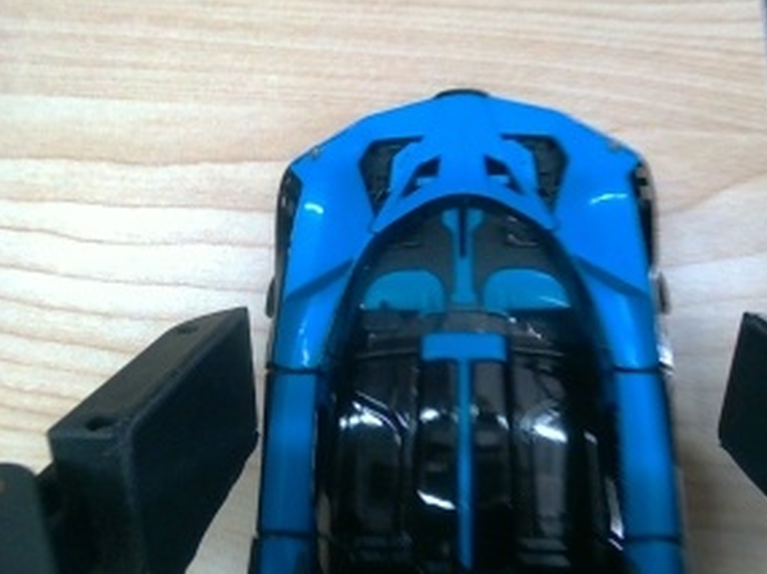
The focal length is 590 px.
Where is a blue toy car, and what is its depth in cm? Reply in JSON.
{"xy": [472, 513], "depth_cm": 7.1}
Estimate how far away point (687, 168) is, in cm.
12.9
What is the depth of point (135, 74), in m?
0.150
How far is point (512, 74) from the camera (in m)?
0.141
